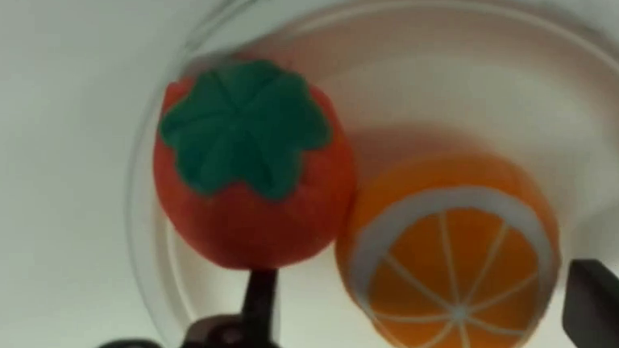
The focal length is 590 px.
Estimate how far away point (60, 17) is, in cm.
17.8
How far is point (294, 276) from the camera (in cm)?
19.3
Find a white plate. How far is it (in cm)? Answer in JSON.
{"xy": [475, 43], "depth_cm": 14.7}
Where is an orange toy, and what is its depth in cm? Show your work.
Location: (446, 245)
Opposite edges: (345, 281), (557, 241)
Size in the image = √((557 − 345)² + (281 − 241)²) = 216 px
Actual size ≈ 5.2 cm
Depth = focal length × actual size ÷ size in the image = 590 × 5.2 ÷ 216 = 14.2 cm
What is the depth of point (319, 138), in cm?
13.9
